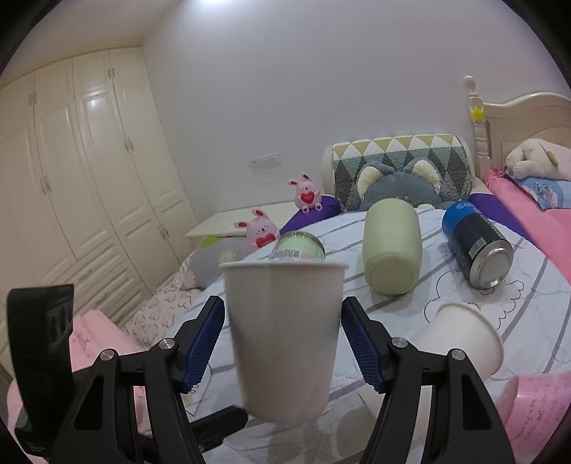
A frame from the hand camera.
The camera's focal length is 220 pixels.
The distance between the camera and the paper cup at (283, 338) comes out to 80 mm.
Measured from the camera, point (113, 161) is 1233 mm away.
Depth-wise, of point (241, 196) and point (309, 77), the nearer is point (309, 77).
